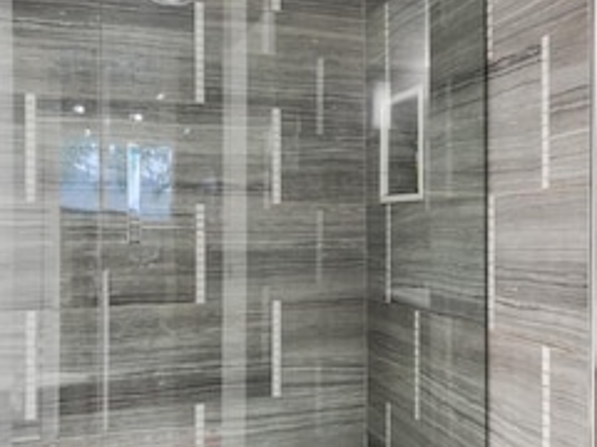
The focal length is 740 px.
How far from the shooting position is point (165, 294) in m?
2.07

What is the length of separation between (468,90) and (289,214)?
675mm

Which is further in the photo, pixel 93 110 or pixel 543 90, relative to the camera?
pixel 93 110

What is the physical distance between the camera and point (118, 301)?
80.0 inches

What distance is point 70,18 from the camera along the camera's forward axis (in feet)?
6.56

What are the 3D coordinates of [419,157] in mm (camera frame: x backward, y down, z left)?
(-1904, -169, -318)

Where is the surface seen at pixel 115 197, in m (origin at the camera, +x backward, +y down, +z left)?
(-2.00, -0.06, 0.44)

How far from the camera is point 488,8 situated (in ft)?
5.28

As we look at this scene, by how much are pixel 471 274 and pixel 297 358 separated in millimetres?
691

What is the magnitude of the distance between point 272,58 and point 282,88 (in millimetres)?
85

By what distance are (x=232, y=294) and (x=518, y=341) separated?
36.5 inches

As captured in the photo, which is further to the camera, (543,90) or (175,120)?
(175,120)

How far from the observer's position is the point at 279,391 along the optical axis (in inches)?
84.9

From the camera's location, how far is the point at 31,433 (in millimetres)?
1896

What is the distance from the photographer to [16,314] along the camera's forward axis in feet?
6.24

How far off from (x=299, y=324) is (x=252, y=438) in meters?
0.35

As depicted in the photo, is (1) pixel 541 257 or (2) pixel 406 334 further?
(2) pixel 406 334

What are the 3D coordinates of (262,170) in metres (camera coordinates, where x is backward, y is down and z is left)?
(-2.14, -0.15, 0.09)

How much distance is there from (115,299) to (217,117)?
0.55 metres

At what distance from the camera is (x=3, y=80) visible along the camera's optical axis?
76.5 inches

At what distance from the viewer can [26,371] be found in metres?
1.90
